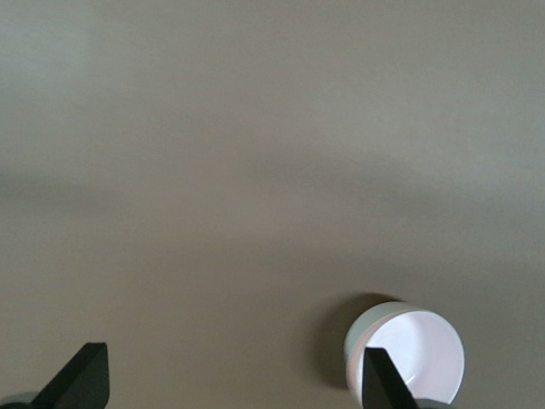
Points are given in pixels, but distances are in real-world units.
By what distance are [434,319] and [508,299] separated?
0.123 meters

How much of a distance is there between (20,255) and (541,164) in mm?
531

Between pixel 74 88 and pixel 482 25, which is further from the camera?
pixel 482 25

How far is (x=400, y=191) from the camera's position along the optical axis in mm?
441

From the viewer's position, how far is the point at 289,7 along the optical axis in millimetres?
393

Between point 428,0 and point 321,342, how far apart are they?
356mm

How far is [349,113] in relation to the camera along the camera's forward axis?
419 mm

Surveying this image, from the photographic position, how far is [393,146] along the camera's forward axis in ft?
1.417

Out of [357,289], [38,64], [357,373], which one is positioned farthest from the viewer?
[357,289]

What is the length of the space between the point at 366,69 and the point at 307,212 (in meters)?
0.148

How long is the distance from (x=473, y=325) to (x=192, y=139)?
365 mm

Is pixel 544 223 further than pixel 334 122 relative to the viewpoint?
Yes

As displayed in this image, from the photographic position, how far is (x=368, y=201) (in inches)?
17.24

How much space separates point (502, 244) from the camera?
0.469 meters

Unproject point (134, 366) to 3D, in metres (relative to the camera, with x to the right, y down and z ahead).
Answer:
(-0.140, 0.164, 0.432)

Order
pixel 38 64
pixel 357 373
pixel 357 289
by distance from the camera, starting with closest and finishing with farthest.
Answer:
pixel 38 64 → pixel 357 373 → pixel 357 289

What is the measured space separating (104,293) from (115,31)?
0.244m

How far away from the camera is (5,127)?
0.376 metres

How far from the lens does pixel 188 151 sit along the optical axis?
404 millimetres

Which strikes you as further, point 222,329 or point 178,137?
point 222,329

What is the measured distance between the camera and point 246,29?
0.392 m

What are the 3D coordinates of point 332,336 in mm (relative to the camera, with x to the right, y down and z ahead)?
(64, 140, 459)

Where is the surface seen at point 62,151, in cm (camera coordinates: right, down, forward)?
(-19.1, -4.9, 38.7)
